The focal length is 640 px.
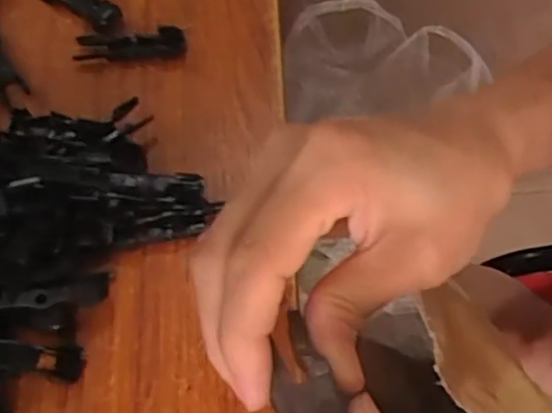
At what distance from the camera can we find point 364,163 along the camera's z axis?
18.2 cm

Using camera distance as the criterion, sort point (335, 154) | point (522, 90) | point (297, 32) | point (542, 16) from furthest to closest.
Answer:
point (542, 16) → point (297, 32) → point (522, 90) → point (335, 154)

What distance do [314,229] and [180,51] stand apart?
0.586 feet

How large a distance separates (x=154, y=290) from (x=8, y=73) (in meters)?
0.147

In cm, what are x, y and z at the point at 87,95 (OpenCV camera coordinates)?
(-9.6, -5.7, 32.7)

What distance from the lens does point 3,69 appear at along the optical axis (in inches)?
12.99

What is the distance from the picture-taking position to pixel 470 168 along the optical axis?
20.0 cm

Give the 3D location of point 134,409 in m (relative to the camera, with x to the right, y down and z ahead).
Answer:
(-0.055, 0.079, 0.251)

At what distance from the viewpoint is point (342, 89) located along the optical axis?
0.851 meters

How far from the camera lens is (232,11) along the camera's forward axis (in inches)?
13.57

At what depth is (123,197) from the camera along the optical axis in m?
0.280

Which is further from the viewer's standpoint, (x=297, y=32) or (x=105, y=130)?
(x=297, y=32)

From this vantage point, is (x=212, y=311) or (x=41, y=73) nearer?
(x=212, y=311)

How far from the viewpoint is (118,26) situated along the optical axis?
33.8 centimetres

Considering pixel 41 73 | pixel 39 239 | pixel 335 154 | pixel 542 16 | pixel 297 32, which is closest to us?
pixel 335 154

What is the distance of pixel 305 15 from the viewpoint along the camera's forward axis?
766 mm

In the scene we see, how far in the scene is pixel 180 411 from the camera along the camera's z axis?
0.821 feet

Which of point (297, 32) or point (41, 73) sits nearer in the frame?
point (41, 73)

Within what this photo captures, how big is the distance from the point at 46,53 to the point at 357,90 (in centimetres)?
56.8

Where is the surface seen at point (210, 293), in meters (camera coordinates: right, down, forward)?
(-0.019, 0.025, 0.186)

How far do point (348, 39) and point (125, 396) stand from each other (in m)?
0.650

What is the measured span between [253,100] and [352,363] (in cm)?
16.6

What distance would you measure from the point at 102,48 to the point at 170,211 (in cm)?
10.8
